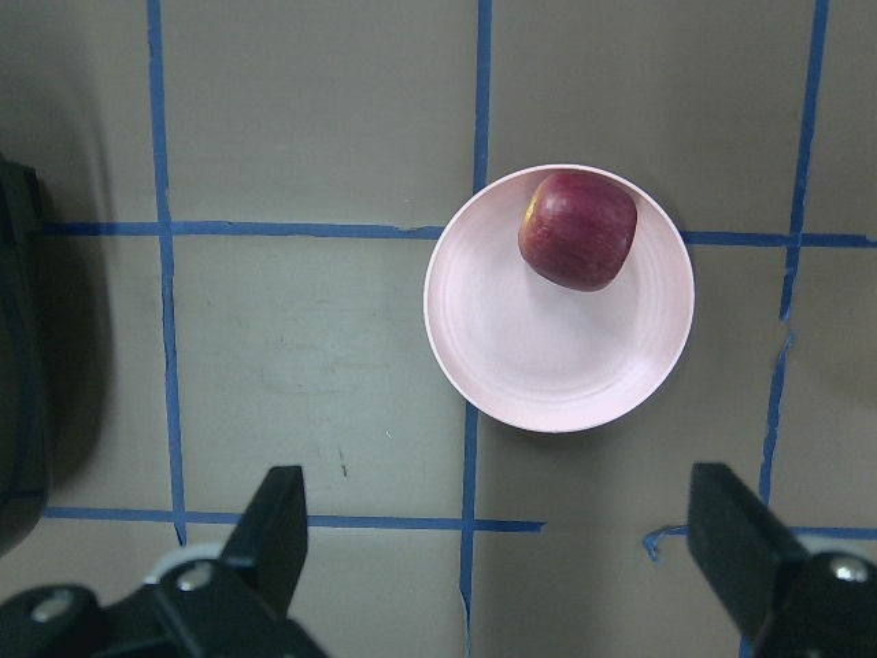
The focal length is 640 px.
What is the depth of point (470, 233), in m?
0.471
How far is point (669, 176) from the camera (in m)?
0.479
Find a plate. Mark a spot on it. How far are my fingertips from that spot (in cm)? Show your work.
Where the fingertips would meet: pixel (495, 482), depth ≈ 15.9 cm
Plate: pixel (550, 357), depth ≈ 49.6 cm
Ahead = object depth - fingertip depth = 49.6 - 15.9 = 33.7 cm
Right of the fingertips ≈ 6.6 cm
Down from the fingertips ≈ -1.5 cm
Straight-line distance = √(ahead² + right² + down²) = √(33.7² + 6.6² + (-1.5)²) = 34.4 cm
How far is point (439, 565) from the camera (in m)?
0.536
